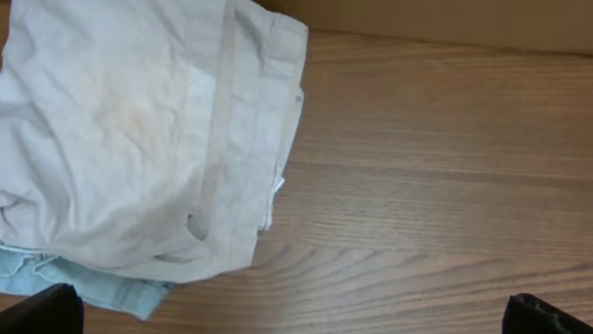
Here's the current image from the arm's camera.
Depth of the point at (331,17) from the viewer?
(A) 92 cm
(B) 173 cm
(C) 49 cm
(D) 326 cm
C
Compared with the point at (55,224), is the point at (525,221) farther from the camera?
(A) No
(B) Yes
B
How much distance separates the camera from the point at (356,2)?
(A) 64 cm
(B) 33 cm
(C) 91 cm
(D) 46 cm
D
Relative to the camera, is the point at (34,86) nearer than the point at (426,145)?
(A) No
(B) Yes
B
